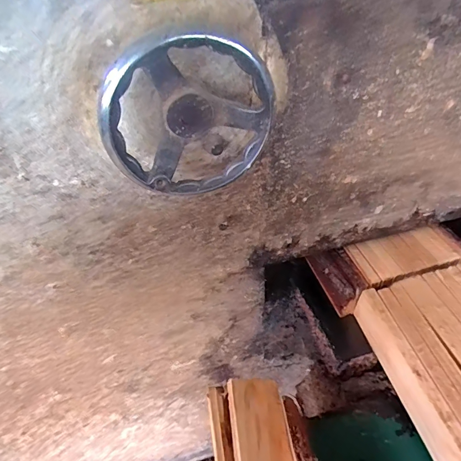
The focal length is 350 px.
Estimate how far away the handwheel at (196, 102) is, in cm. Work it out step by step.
Opposite edges: (98, 111), (273, 111)
Real span ≈ 17.5 cm
Span in pixels = 273 - 98 = 175 px
Depth = focal length * real span / span in pixels = 350 * 17.5 / 175 = 35.0 cm
